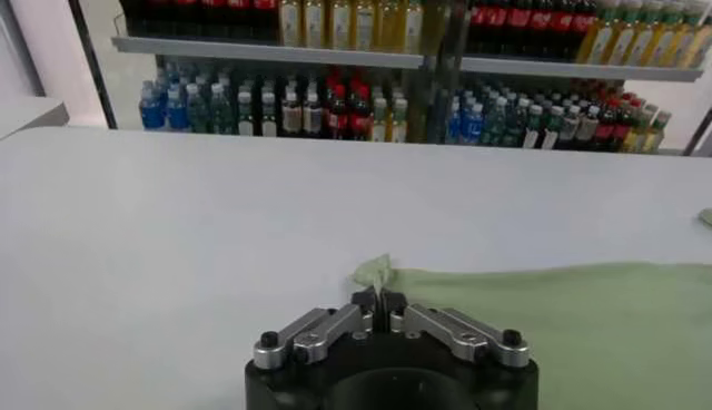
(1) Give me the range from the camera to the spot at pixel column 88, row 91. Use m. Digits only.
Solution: 1.64
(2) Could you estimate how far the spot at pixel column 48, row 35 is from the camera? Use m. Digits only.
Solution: 1.50
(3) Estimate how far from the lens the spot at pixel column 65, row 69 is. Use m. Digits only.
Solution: 1.58
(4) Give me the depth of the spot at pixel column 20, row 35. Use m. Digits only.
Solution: 1.47
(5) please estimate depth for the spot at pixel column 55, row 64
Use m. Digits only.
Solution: 1.56
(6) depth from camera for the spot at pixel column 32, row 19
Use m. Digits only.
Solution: 1.46
